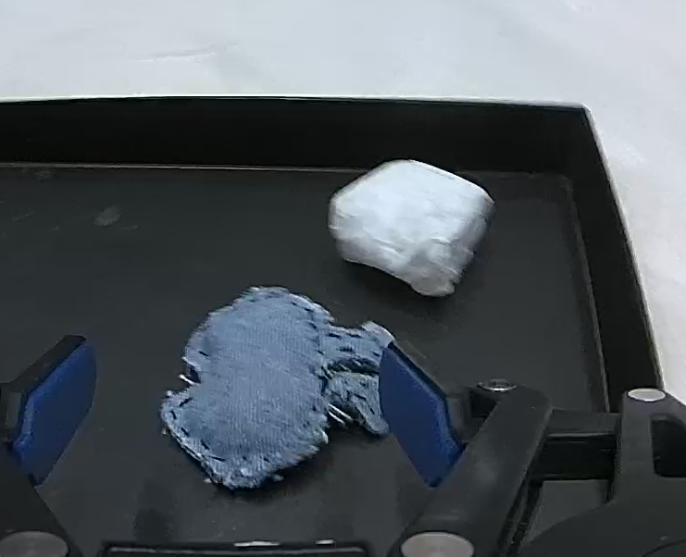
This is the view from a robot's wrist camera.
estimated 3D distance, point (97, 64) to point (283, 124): 16.2 cm
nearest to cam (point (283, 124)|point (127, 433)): Point (127, 433)
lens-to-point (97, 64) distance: 34.4 cm
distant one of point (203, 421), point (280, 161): Point (280, 161)
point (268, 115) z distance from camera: 24.1 cm
